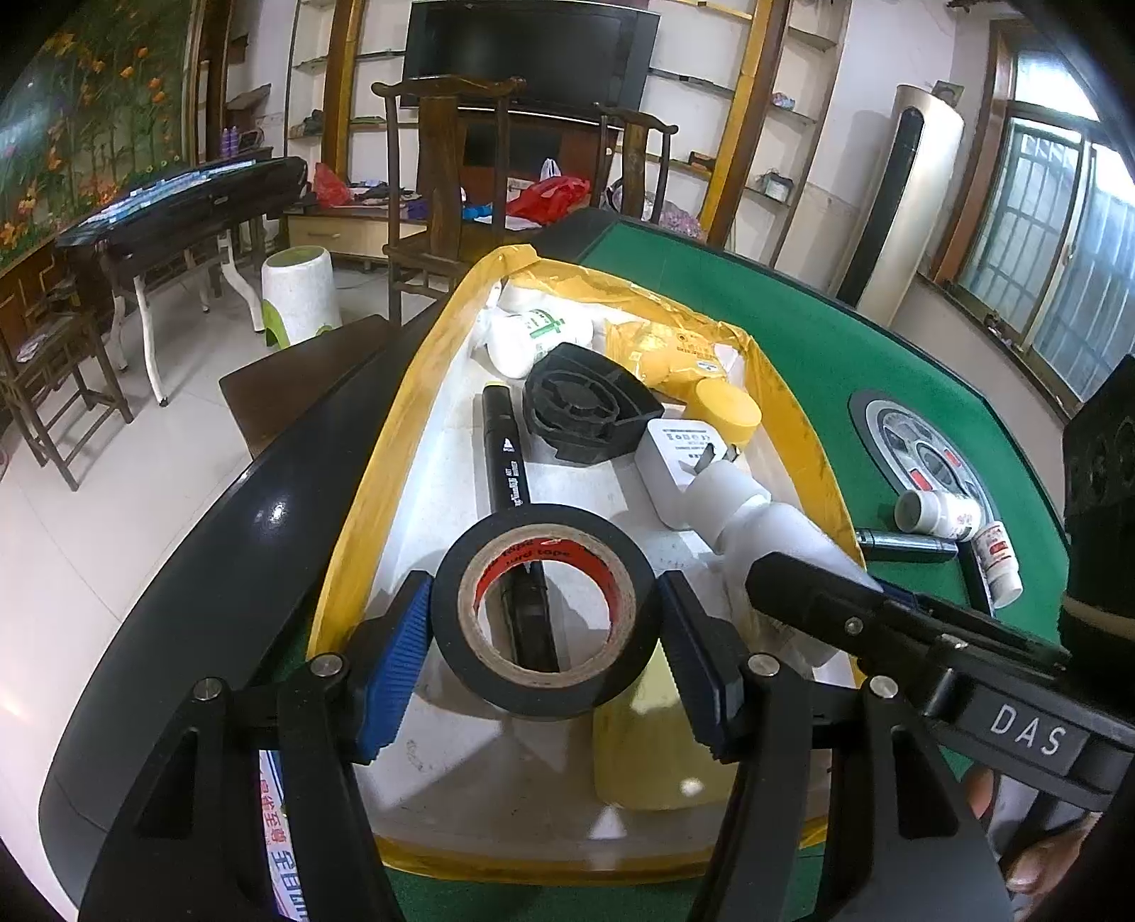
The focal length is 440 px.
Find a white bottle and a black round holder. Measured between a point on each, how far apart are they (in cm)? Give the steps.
White bottle: at (540, 340), depth ≈ 20.8 cm
Black round holder: at (589, 410), depth ≈ 18.4 cm
Gap across the image ≈ 4.3 cm
Depth gap = 20.8 − 18.4 = 2.4 cm
Total distance = √(gap across the image² + depth gap²) = √(4.3² + 2.4²) = 4.9 cm
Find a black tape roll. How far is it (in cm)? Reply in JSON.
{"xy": [545, 610], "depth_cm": 13.3}
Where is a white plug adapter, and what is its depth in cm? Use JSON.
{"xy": [674, 467], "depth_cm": 17.4}
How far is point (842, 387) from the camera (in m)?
0.340
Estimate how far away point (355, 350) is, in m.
0.714
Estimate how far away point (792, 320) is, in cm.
43.4
